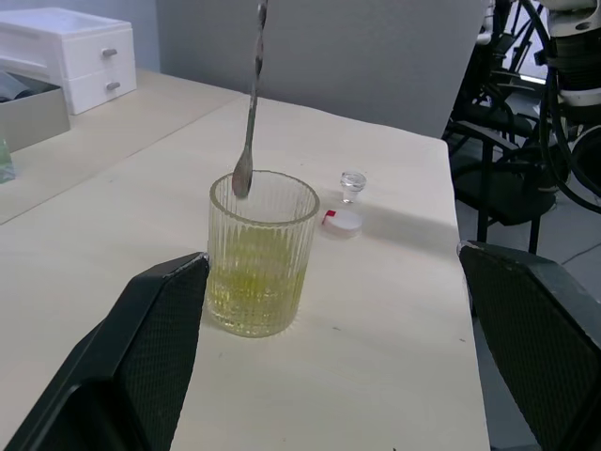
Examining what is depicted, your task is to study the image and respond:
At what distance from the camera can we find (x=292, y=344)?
0.868 feet

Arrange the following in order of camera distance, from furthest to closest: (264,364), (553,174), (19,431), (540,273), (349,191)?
(349,191) > (553,174) > (264,364) > (540,273) > (19,431)

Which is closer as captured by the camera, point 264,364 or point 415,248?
point 264,364

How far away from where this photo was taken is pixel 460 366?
269 millimetres

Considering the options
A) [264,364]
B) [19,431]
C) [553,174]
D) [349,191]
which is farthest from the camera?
[349,191]

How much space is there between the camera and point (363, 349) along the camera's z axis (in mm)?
269

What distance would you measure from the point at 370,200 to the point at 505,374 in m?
0.384

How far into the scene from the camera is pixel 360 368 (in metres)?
0.255

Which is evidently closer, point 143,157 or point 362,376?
point 362,376

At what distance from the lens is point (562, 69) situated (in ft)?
0.926

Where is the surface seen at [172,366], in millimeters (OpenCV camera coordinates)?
(-26, 29, 73)

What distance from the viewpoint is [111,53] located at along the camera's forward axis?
1.795 ft

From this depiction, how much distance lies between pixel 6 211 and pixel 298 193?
0.281m

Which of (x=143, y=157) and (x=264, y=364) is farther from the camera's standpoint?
(x=143, y=157)

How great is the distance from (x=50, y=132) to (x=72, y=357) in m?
0.513

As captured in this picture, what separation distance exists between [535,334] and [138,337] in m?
0.073

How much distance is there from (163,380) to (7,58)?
23.98 inches

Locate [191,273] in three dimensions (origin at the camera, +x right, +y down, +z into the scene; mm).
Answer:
(-26, 12, 87)

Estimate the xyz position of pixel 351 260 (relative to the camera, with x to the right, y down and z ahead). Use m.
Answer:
(0.048, 0.034, 0.352)

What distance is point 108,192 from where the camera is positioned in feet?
1.278

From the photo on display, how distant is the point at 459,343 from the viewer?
28.8cm

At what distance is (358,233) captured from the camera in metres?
0.389

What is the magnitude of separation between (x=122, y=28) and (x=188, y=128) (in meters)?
0.187
